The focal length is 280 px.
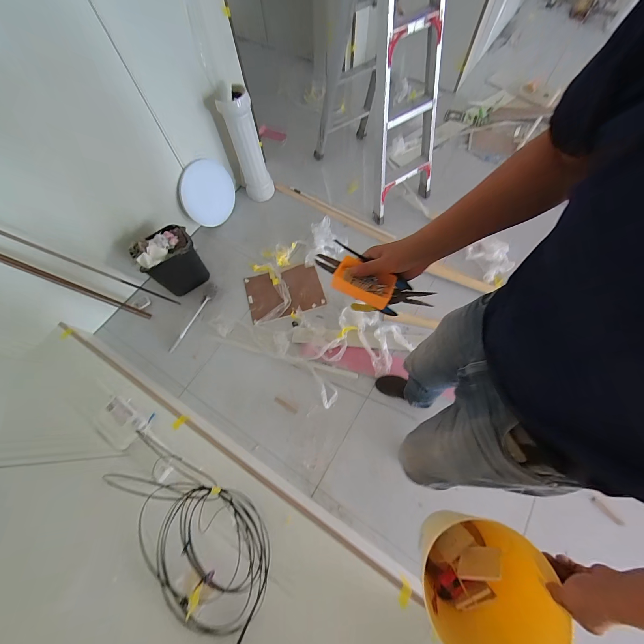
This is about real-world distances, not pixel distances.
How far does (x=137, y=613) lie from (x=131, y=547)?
120 millimetres

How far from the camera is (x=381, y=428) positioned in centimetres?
127.7

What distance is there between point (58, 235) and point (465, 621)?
1.662 metres

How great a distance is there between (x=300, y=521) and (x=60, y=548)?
681 millimetres

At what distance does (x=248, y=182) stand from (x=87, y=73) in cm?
68.4

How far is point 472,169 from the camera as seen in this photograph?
1.512 meters

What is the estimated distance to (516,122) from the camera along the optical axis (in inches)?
57.32

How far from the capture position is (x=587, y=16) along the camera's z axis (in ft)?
4.786

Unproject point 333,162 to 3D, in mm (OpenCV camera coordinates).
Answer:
(67, -916, 1582)

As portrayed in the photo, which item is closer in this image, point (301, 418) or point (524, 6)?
point (301, 418)

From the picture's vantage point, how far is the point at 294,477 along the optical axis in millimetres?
1196

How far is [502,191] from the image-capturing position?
0.390 metres

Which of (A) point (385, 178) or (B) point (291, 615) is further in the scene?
(A) point (385, 178)

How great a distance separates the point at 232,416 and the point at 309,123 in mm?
1663

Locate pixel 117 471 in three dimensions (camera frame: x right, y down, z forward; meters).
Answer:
(-0.661, 0.483, 0.887)

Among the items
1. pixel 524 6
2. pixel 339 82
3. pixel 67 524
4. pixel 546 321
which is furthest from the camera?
pixel 524 6

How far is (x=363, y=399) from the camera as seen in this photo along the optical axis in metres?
1.311

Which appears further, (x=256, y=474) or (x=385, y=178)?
(x=385, y=178)

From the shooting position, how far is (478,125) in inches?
59.84

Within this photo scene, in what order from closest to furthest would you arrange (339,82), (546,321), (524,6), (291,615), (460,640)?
(546,321) → (460,640) → (291,615) → (339,82) → (524,6)

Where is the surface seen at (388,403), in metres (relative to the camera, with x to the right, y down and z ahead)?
(0.312, 0.384, 1.298)

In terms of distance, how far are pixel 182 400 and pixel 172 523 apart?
2.116ft

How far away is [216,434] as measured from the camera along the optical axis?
1207 millimetres
